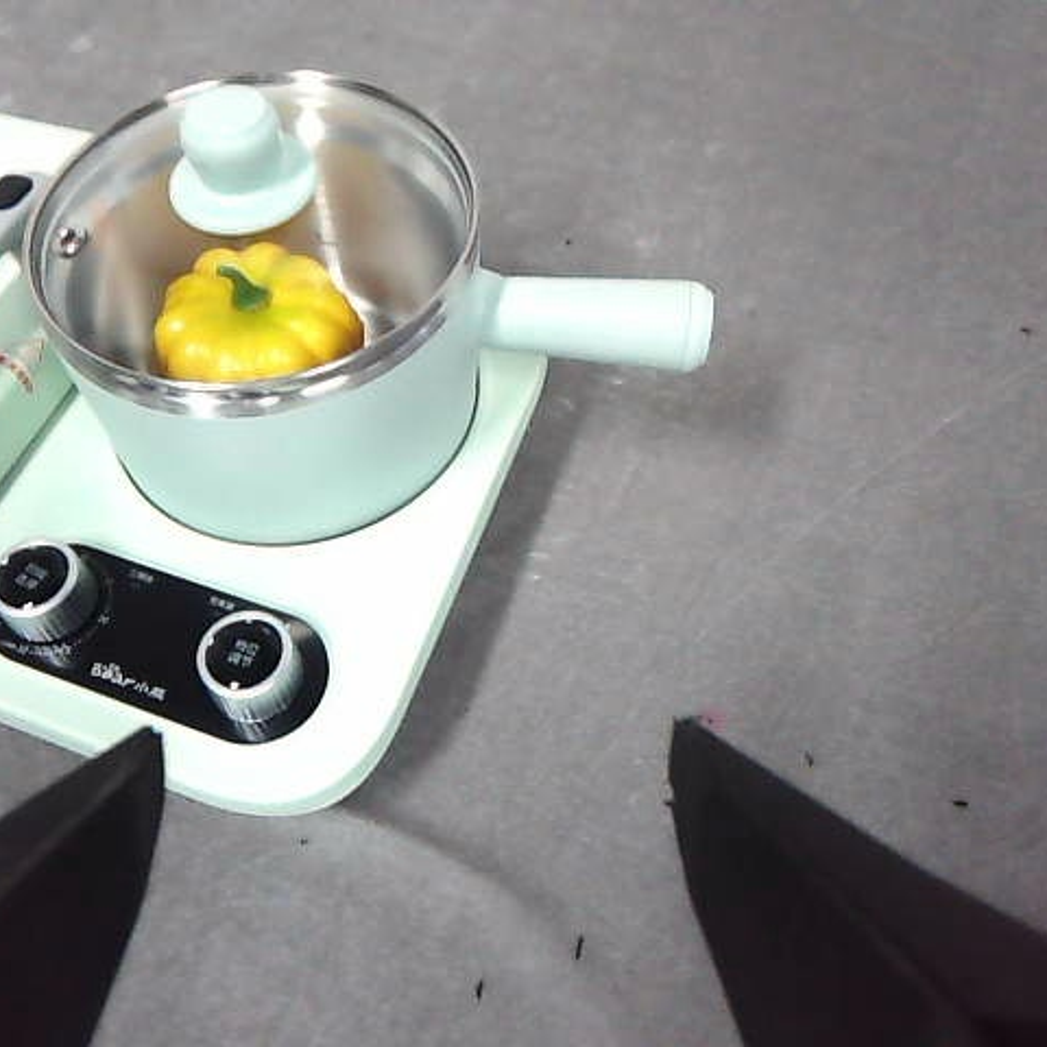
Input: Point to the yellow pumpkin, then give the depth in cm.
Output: (258, 319), 36.9 cm
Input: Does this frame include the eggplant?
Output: No.
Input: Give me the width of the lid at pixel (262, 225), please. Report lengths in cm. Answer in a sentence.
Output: The breadth of the lid at pixel (262, 225) is about 10.3 cm.
